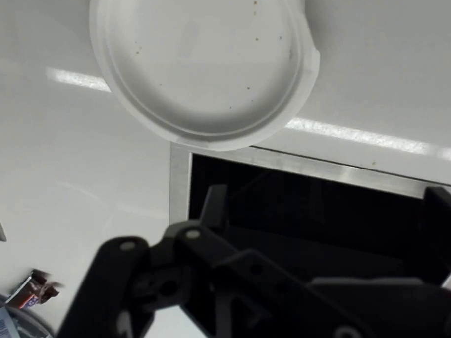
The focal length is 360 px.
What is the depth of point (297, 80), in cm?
25.1
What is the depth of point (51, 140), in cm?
31.3
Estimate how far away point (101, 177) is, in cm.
33.1
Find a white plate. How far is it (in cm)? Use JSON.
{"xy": [202, 66], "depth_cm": 25.6}
